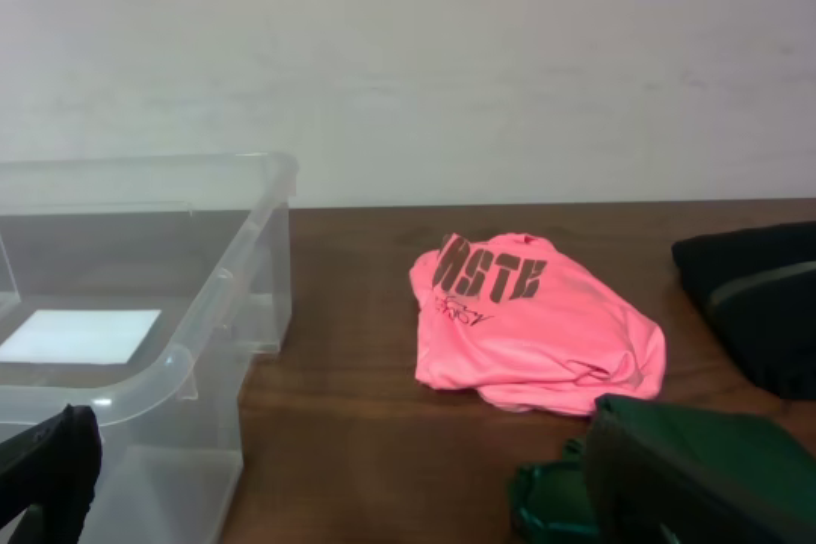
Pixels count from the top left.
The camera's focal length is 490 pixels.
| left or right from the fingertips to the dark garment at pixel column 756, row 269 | right |
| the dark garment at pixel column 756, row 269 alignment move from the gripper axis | right: 12 in and down: 3 in |
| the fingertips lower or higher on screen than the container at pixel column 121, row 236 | lower |
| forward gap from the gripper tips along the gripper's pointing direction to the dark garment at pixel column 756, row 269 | 10 in |
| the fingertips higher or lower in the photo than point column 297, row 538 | higher |
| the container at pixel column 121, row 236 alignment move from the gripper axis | left: 8 in and down: 3 in |
